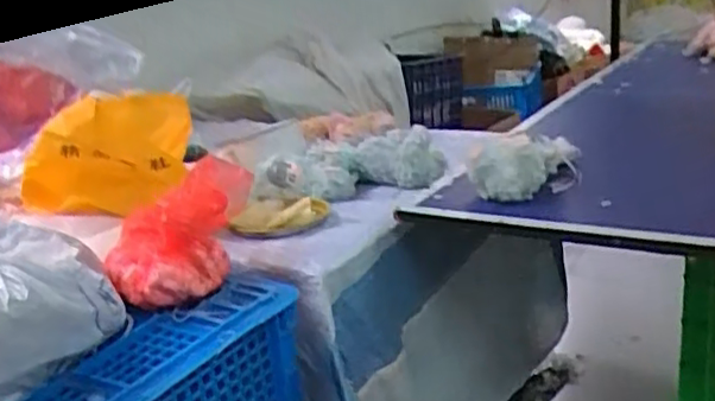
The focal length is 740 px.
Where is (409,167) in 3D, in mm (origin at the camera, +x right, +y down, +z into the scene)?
(75, -47, 1069)

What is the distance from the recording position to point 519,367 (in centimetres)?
140.3

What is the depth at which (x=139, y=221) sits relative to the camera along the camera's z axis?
2.658 ft

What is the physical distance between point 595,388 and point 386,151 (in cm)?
70.4

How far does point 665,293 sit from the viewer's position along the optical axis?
155.6 cm

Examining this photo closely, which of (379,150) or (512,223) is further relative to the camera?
(379,150)

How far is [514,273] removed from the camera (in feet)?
4.54

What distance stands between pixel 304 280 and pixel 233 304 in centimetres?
9.5

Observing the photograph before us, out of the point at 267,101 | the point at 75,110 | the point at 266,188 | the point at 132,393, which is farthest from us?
the point at 267,101

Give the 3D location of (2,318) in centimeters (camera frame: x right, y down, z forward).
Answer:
(-27.8, 9.3, 58.0)

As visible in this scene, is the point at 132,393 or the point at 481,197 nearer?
the point at 132,393

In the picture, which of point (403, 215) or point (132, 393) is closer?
point (132, 393)

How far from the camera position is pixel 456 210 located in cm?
89.3

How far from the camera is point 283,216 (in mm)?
909

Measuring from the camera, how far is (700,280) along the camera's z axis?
1.06 metres

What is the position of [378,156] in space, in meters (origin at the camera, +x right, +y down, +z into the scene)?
(0.030, -0.065, 1.076)

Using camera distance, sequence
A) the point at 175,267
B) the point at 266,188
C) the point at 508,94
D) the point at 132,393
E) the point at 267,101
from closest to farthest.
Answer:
1. the point at 132,393
2. the point at 175,267
3. the point at 266,188
4. the point at 267,101
5. the point at 508,94

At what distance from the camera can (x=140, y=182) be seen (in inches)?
34.87

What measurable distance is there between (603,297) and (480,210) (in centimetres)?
92.7

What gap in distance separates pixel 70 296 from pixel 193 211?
0.16 m

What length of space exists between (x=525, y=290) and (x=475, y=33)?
3.434 feet

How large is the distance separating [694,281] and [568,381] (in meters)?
0.45

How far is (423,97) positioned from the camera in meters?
1.84
